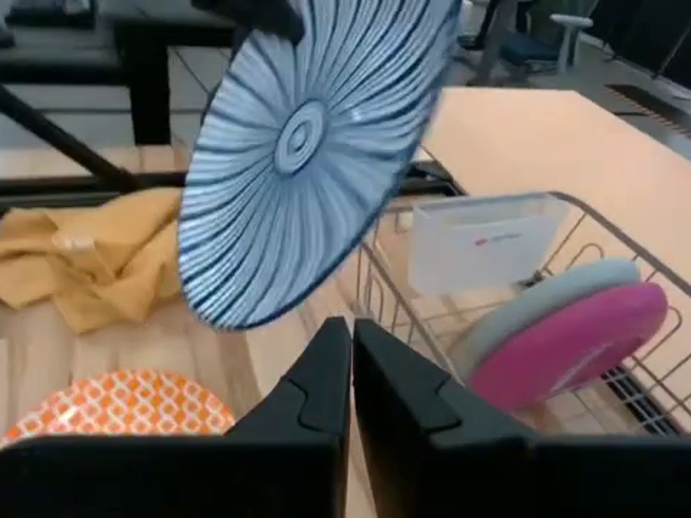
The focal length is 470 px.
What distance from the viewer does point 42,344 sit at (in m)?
0.46

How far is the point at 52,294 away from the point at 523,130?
1073 mm

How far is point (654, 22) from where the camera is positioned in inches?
169.25

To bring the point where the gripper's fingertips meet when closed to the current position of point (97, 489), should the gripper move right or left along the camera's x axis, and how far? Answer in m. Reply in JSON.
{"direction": "left", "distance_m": 0.021}

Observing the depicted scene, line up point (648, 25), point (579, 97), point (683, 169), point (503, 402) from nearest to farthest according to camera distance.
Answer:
point (503, 402), point (683, 169), point (579, 97), point (648, 25)

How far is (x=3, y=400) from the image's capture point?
0.41 meters

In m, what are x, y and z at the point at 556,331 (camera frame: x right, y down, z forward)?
(0.172, 0.060, 0.396)

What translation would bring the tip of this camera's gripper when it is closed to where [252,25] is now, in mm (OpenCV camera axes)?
(-65, -175, 197)

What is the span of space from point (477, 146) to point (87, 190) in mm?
785

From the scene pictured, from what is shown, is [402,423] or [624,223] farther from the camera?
[624,223]

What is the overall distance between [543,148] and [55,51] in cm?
103.6

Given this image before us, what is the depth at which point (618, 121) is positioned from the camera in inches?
52.94

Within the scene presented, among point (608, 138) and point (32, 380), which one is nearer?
point (32, 380)

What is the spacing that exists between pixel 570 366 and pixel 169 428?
1.204 feet

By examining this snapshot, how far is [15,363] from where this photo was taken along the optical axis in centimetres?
44.1

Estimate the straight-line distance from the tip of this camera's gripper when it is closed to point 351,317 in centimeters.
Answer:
47.6

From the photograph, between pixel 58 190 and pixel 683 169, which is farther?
pixel 683 169

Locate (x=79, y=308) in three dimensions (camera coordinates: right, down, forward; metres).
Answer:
(-0.293, 0.055, 0.492)

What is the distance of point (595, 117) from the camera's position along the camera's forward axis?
1334mm

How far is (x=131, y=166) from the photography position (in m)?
0.73

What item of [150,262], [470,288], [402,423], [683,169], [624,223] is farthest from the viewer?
[683,169]

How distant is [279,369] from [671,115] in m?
4.06

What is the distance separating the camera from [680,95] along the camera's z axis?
396.8 cm

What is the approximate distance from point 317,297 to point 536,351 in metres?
0.28

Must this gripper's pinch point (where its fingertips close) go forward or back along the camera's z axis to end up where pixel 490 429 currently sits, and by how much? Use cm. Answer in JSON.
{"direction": "back", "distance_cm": 4.9}

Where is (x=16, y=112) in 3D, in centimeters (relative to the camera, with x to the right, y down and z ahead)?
(-38.7, -17.2, 51.8)

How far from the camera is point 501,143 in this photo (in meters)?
1.08
